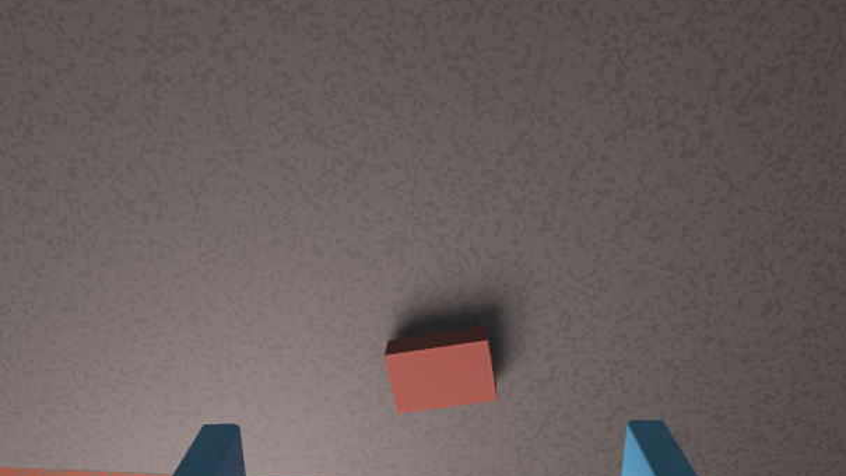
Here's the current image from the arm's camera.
fingertips → the block at <441, 370> (centimetres): 6.4
the point at <171, 375> lateral displacement from the gripper axis (centimetres): left by 7.3
the point at <171, 375> approach depth from the gripper tips (centimetres): 7.6
